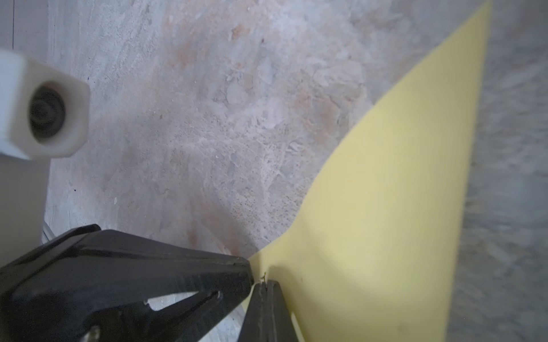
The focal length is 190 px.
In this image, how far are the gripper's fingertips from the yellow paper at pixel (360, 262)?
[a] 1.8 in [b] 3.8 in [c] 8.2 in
[a]
